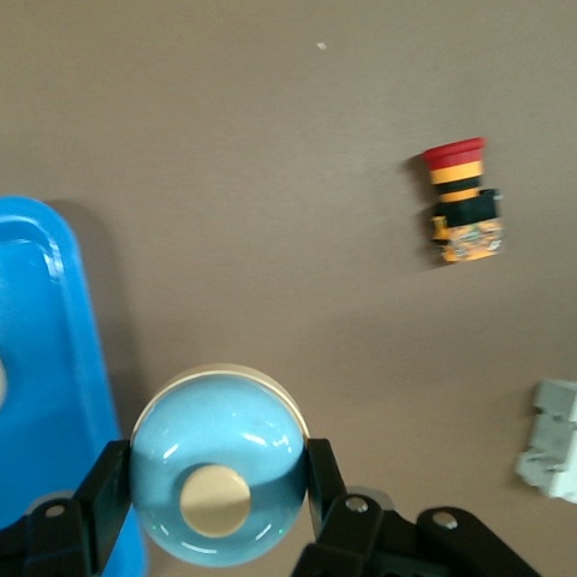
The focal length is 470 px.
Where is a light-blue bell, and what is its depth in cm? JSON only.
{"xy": [216, 468], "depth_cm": 13.3}
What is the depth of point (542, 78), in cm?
32.6
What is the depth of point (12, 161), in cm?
29.3
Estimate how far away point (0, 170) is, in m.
0.29
